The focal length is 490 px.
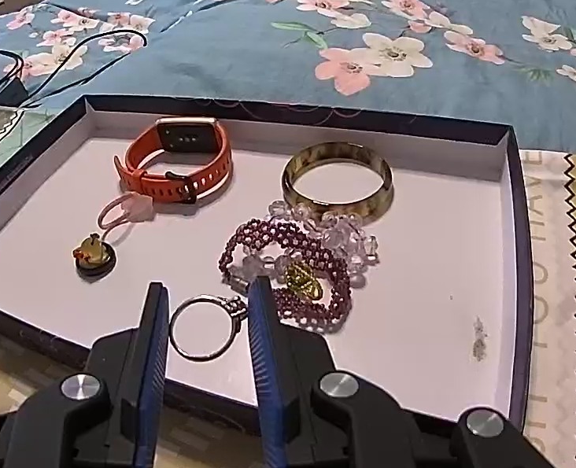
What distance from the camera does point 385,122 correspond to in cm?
27.5

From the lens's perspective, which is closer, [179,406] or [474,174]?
[179,406]

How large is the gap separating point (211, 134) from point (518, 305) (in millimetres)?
203

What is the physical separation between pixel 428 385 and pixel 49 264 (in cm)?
20.4

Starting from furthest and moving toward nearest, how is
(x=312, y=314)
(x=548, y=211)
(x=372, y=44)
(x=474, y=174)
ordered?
(x=372, y=44)
(x=474, y=174)
(x=548, y=211)
(x=312, y=314)

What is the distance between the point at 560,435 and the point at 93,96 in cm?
35.7

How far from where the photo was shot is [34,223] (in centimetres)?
27.1

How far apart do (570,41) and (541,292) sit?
0.616 m

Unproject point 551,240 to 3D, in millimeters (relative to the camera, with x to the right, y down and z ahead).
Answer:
(140, 7, 229)

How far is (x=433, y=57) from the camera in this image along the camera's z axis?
52.8 cm

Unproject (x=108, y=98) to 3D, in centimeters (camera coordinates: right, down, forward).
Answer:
(-13.1, -9.9, 32.7)

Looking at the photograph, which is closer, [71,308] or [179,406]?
[179,406]

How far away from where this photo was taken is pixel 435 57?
1.730 feet

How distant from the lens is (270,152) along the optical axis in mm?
301

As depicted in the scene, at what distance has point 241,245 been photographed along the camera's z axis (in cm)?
23.1

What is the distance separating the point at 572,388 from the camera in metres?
0.171

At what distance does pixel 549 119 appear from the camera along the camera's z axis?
428mm

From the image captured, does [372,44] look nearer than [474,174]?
No

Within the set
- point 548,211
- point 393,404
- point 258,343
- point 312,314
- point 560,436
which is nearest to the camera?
point 393,404

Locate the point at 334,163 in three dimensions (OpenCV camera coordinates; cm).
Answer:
(2.8, -4.2, 28.9)

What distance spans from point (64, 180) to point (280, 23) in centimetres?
37.8

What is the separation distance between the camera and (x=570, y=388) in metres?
0.171
